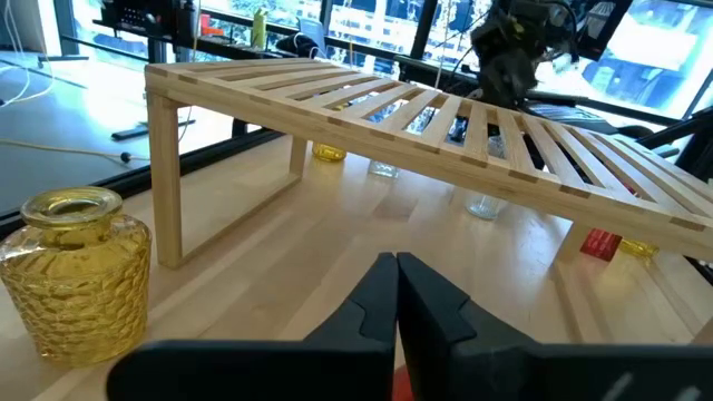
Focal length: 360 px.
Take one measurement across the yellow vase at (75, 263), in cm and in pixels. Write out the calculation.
Physical span ~ 10.9 cm
Edges: (75, 188), (75, 365)
Apparent span = 365 - 188 = 177 px
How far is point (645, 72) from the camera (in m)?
2.98
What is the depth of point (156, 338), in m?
0.25
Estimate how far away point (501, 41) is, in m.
0.49
